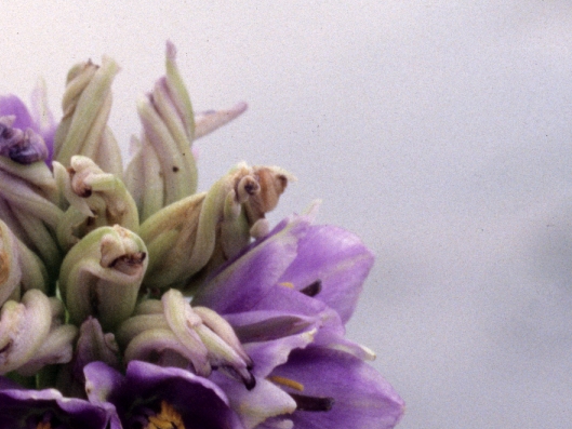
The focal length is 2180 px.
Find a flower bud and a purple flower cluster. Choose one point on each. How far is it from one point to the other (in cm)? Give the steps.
Flower bud: at (169, 142), depth ≈ 23.3 cm
Purple flower cluster: at (81, 330), depth ≈ 22.1 cm
Offset in the image plane ≈ 2.2 cm
Depth offset = 23.3 − 22.1 = 1.2 cm
Total distance = √(offset in the image plane² + depth offset²) = √(2.2² + 1.2²) = 2.5 cm
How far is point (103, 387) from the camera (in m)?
0.215
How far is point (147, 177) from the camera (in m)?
0.233
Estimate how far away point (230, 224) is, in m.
0.225
